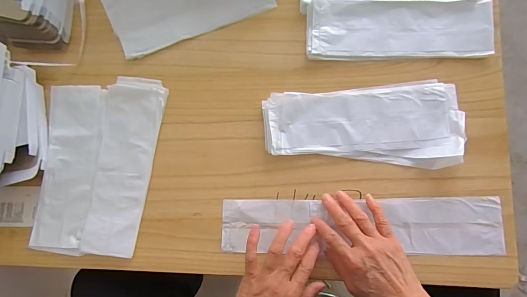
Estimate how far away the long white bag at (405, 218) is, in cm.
43.4
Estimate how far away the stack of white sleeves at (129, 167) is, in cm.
48.0
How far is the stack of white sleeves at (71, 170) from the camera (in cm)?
49.2
